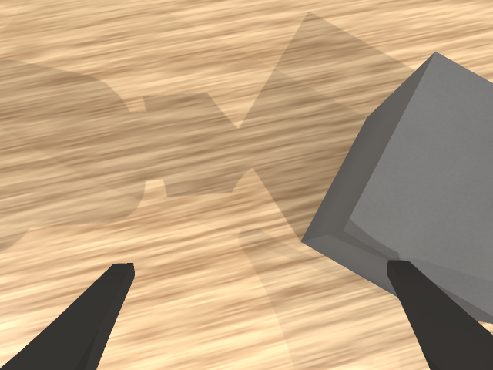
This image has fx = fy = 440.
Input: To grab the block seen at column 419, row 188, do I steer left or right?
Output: Right
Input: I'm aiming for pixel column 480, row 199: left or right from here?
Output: Right
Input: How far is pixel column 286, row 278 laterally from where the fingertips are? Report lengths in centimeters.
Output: Right 1.3 centimeters
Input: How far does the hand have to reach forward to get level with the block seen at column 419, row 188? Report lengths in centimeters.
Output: Approx. 1.4 centimeters
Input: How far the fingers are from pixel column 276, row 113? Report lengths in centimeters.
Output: Approx. 9.8 centimeters
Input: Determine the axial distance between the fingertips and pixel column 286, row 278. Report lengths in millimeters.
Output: Approx. 53 millimeters
